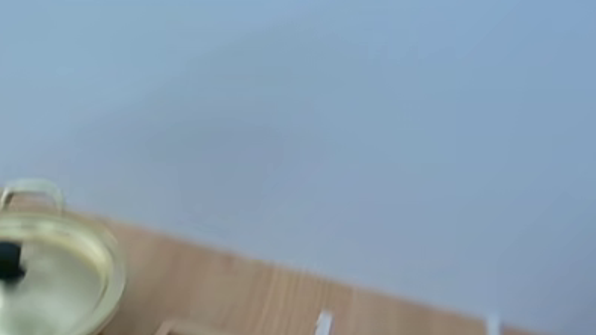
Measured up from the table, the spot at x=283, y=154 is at 4 centimeters.
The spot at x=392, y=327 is 0 centimeters above the table.
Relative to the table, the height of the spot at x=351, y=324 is 0 centimeters.
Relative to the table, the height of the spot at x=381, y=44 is 14 centimeters.
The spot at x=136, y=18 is 12 centimeters above the table.
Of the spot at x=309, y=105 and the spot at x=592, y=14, the spot at x=592, y=14 is higher.
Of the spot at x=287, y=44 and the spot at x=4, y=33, the spot at x=287, y=44 is higher.
